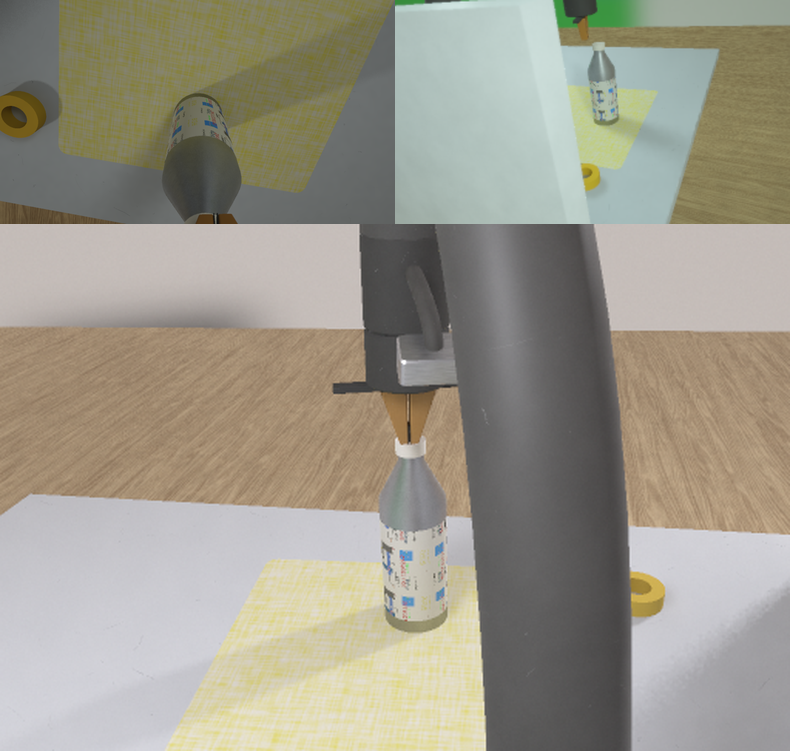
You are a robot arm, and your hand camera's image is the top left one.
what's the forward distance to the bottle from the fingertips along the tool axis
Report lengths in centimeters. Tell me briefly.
Estimated 6.3 cm.
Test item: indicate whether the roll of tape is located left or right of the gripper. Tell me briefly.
Left for the roll of tape.
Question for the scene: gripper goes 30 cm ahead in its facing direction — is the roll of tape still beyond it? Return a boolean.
False
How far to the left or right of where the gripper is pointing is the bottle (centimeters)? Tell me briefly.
From here, 0.7 cm left.
